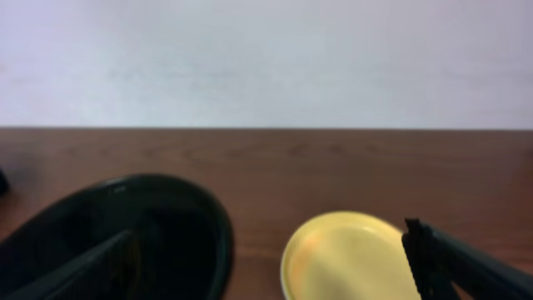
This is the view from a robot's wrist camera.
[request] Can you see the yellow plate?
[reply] Yep.
